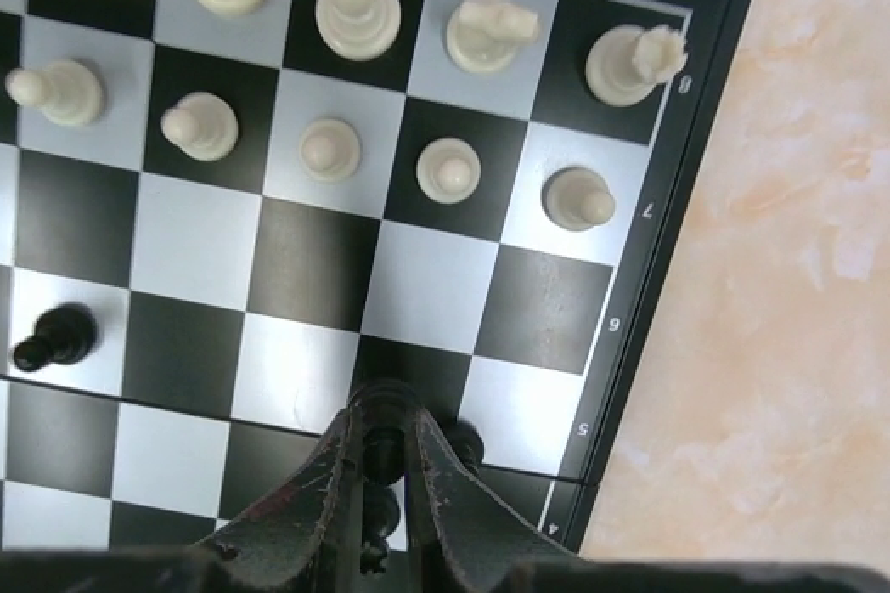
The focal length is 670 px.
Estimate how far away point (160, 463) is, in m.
0.192
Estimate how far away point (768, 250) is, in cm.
19.2
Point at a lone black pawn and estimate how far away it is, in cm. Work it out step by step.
Location: (53, 337)
Edge pixels: (37, 321), (78, 362)
Size in pixels = sqrt((78 - 37)^2 + (362 - 321)^2) = 58 px
Real size ≈ 1.4 cm
Distance = focal length * real size / size in pixels = 670 * 1.4 / 58 = 16.2 cm
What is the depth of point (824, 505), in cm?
21.6
